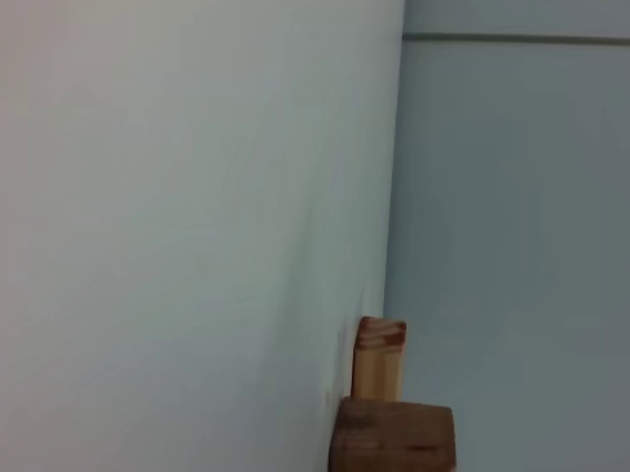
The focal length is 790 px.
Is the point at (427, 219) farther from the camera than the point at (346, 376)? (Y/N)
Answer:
Y
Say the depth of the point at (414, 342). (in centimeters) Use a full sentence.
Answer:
Measured from the camera, the point at (414, 342) is 51.2 centimetres away.
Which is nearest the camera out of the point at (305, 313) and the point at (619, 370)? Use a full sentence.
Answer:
Between the point at (305, 313) and the point at (619, 370), the one more in the foreground is the point at (305, 313).
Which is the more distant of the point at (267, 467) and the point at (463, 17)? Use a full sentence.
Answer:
Checking the point at (267, 467) against the point at (463, 17), the farther from the camera turns out to be the point at (463, 17).
